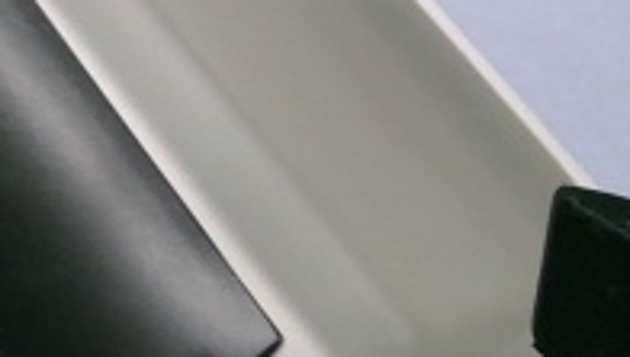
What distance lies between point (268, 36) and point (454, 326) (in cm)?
9.6

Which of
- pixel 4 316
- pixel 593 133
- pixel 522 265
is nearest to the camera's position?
pixel 4 316

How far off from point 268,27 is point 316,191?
0.053 meters

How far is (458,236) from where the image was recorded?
0.192 m

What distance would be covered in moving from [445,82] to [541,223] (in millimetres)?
40

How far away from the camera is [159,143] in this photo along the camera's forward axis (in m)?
0.211

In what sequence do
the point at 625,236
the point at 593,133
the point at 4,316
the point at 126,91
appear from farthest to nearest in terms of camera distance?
the point at 593,133 → the point at 126,91 → the point at 4,316 → the point at 625,236

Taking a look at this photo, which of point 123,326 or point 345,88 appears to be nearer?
point 123,326

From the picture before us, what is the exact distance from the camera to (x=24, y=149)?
13.3 centimetres

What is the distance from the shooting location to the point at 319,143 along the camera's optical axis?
0.687 ft

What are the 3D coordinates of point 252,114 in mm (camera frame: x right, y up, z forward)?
(-20, 20, 222)

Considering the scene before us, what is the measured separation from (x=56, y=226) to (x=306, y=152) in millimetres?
98

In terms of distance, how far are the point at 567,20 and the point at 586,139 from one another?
0.198 ft

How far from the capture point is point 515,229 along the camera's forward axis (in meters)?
0.180

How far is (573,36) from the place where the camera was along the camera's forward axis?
0.327m

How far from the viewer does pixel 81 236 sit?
132 millimetres

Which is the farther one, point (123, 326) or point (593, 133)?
point (593, 133)

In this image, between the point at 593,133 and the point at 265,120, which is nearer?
the point at 265,120

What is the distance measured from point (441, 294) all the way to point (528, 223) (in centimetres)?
3.9

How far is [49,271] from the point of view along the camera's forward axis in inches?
4.99

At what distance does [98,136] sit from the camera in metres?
0.141

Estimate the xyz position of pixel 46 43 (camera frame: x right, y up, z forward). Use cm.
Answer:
(-5.8, 3.0, 14.4)

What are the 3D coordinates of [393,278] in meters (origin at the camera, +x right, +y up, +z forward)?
(0.022, -0.029, 0.216)
